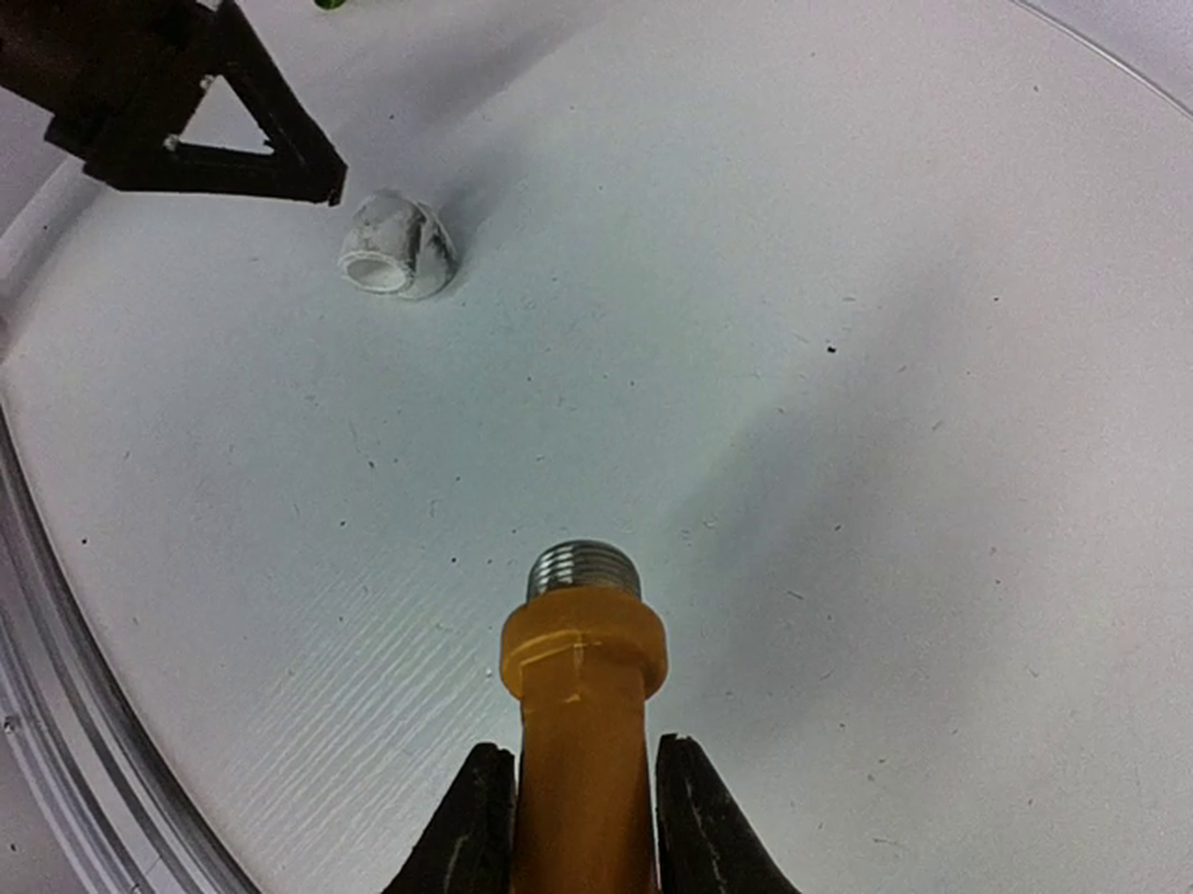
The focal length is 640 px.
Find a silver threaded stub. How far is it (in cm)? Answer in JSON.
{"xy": [578, 563], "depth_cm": 9.8}
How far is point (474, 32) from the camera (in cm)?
35.6
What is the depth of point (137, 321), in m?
0.324
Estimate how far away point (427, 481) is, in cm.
26.0
